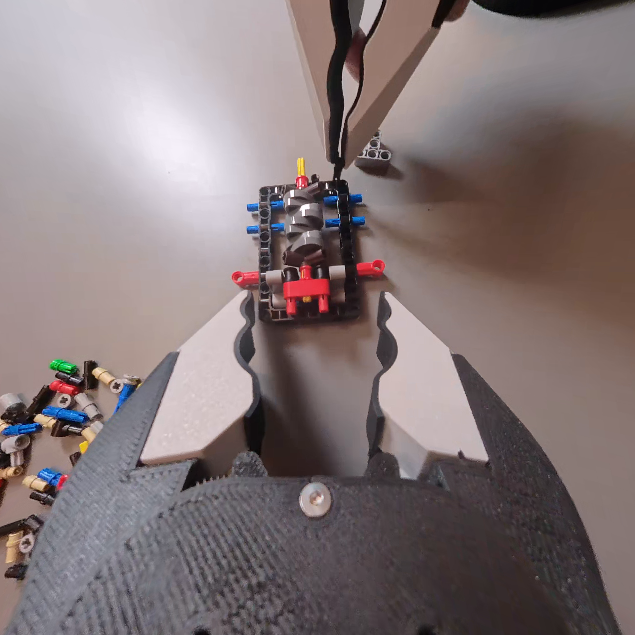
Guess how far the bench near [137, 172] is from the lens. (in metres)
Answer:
approximately 0.18 metres
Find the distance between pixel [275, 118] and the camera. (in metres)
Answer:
approximately 0.19 metres
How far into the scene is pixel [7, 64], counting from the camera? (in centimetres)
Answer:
approximately 21 centimetres
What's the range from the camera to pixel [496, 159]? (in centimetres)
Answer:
approximately 17 centimetres
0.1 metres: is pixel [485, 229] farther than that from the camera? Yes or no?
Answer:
yes
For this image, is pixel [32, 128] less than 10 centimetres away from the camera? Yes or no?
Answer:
no
